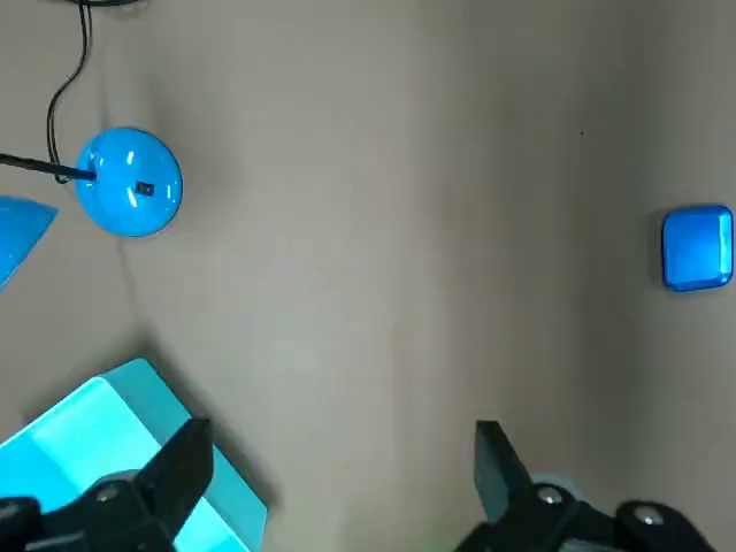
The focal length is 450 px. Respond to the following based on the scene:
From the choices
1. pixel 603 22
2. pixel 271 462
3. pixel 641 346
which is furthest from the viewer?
pixel 271 462

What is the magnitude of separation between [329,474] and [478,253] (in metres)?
0.39

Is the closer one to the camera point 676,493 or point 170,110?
point 170,110

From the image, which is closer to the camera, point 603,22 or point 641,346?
point 603,22

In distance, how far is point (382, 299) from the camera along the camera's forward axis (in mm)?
614

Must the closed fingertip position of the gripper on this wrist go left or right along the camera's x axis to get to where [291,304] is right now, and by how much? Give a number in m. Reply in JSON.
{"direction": "left", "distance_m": 0.100}

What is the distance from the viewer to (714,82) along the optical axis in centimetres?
55.5

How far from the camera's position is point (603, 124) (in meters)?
0.57

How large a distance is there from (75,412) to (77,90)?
0.45 metres

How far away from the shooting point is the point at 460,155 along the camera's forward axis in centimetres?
57.9

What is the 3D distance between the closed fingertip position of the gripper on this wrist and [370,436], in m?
0.52

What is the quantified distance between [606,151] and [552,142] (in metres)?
0.07

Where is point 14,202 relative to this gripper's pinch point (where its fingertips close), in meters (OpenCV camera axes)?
(-0.241, -0.106, 0.154)

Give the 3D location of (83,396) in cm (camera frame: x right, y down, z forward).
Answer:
(-41.6, 16.5, 64.2)

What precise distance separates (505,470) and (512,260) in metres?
0.52

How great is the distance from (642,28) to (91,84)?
70.4 centimetres

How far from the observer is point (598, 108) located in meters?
0.56

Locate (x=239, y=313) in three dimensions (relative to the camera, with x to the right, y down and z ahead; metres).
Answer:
(-0.182, 0.043, 0.624)

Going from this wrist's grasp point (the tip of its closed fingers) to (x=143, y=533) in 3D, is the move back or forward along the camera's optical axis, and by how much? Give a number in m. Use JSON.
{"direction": "back", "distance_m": 0.079}

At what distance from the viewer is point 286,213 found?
59.9 cm

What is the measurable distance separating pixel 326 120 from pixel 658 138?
428 mm

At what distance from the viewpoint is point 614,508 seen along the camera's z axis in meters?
0.66

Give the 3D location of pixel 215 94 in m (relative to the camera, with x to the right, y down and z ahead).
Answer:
(-0.200, -0.243, 0.575)

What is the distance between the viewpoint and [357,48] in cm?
56.0

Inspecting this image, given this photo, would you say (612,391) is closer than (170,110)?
No

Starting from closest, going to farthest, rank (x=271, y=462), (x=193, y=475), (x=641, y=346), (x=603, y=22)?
1. (x=193, y=475)
2. (x=603, y=22)
3. (x=641, y=346)
4. (x=271, y=462)

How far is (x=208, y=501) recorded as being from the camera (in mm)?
562
